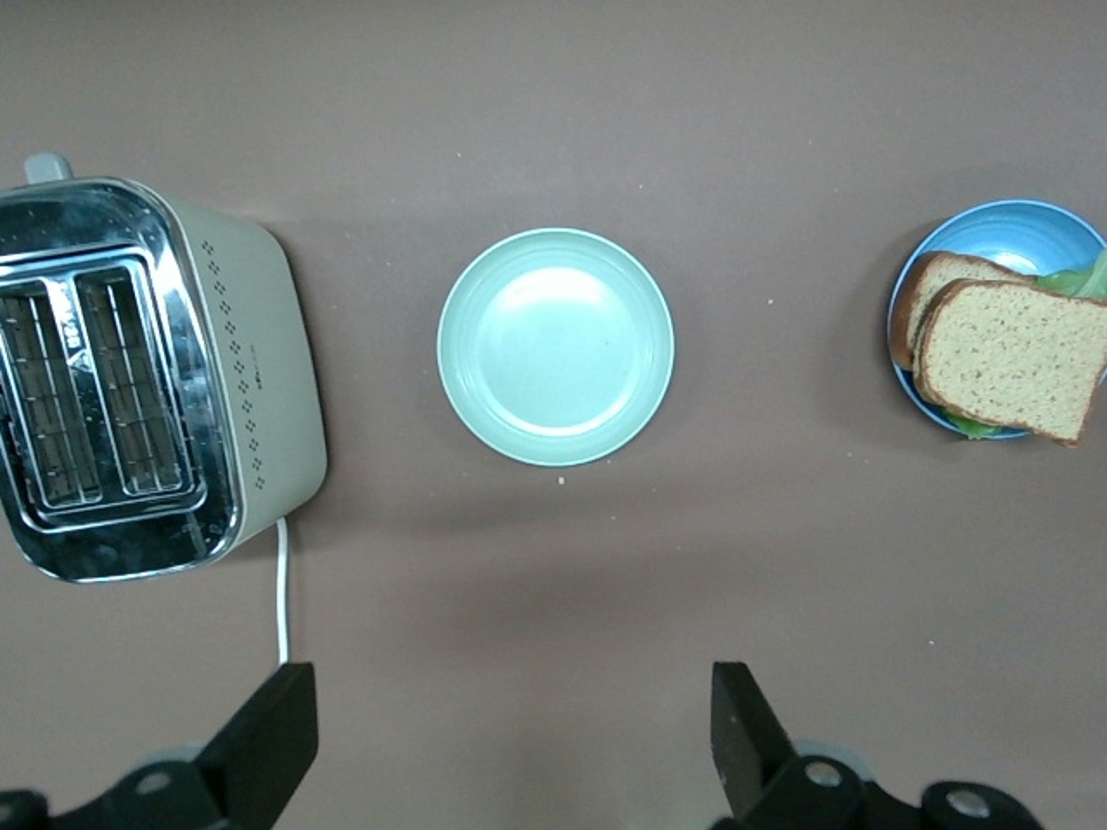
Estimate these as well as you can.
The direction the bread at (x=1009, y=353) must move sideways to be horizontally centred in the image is left.
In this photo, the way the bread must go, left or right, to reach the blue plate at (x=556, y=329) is left.
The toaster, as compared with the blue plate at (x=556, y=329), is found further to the left in the image.
